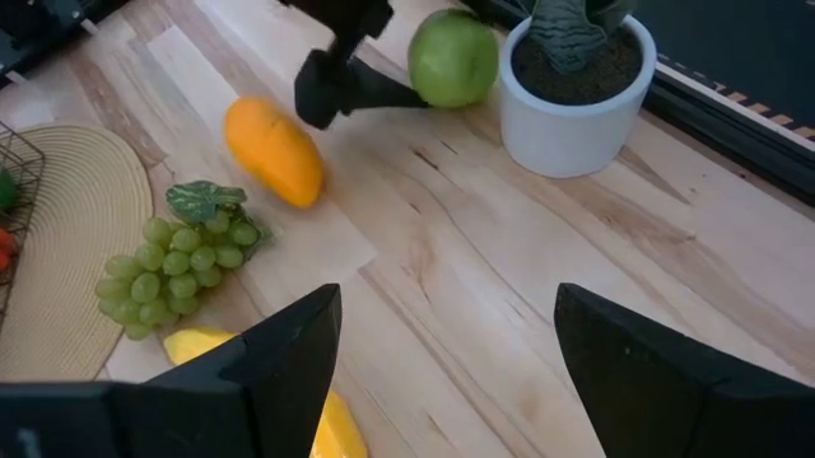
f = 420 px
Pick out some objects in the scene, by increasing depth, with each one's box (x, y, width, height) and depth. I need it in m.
- white potted plant: [499, 0, 158, 178], 0.258 m
- green grape bunch: [94, 182, 176, 159], 0.300 m
- green apple: [409, 9, 90, 99], 0.308 m
- orange mango: [224, 98, 99, 111], 0.314 m
- round woven placemat: [0, 125, 153, 257], 0.398 m
- green vegetable: [0, 169, 18, 42], 0.411 m
- black wire basket: [0, 121, 45, 210], 0.443 m

